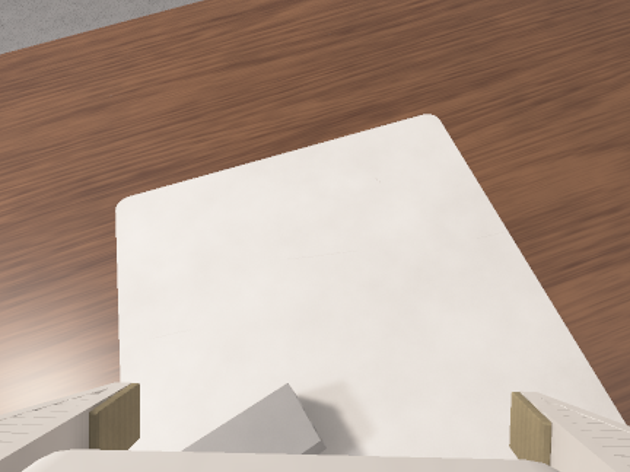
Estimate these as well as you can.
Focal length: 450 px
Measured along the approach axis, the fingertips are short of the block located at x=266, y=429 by 11.9cm.
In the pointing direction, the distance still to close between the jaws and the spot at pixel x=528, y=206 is 22.2cm.
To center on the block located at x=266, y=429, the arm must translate left.
